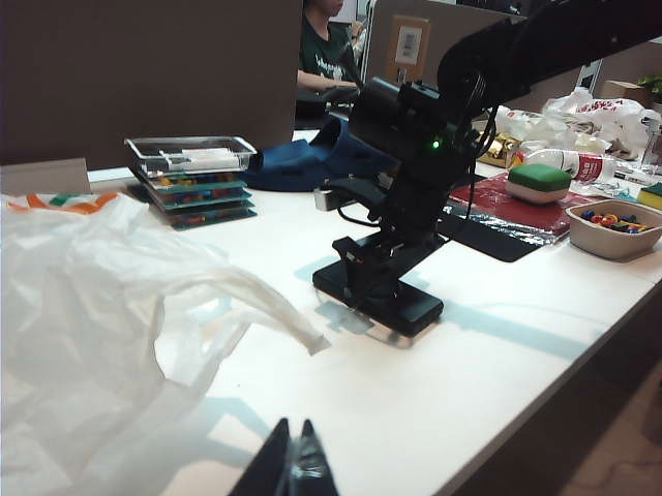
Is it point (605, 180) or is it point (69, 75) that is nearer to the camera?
point (69, 75)

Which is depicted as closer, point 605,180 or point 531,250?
point 531,250

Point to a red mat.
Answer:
[516,206]

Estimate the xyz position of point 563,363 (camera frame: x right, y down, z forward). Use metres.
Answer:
(0.220, 0.112, 0.464)

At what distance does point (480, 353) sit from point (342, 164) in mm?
471

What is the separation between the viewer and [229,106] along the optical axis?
86.2 cm

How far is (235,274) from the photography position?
26.0 cm

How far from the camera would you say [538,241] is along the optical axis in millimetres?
734

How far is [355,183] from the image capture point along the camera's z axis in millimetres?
510

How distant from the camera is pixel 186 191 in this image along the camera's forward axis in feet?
2.185

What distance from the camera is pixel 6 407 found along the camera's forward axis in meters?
0.253

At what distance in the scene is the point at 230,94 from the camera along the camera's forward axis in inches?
33.58

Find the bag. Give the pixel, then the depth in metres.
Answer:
(94, 310), 0.254 metres

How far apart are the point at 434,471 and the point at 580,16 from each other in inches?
13.33

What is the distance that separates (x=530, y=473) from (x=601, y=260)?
0.729 metres

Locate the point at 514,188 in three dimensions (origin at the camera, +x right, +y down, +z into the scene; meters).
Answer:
(0.332, -0.115, 0.894)

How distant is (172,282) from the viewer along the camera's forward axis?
9.69 inches

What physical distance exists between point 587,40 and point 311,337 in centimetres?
28.5

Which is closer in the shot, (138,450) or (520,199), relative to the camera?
(138,450)
